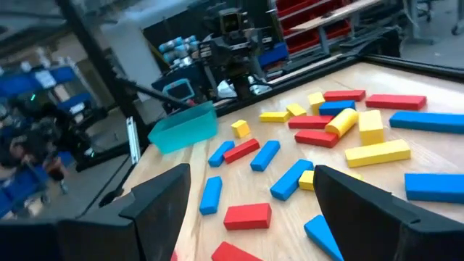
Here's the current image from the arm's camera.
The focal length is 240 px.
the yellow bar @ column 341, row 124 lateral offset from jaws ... 17.3 centimetres right
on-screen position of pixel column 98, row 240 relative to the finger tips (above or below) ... below
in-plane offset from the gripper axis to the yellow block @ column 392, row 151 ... 20.2 centimetres right, 7.7 centimetres down
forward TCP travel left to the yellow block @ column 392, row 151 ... 18.7 centimetres
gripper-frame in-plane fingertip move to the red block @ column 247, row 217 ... 0.8 centimetres right, 15.7 centimetres down
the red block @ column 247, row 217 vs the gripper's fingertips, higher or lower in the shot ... lower
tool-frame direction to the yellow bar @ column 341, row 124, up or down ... down
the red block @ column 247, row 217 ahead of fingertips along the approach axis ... 15.3 centimetres
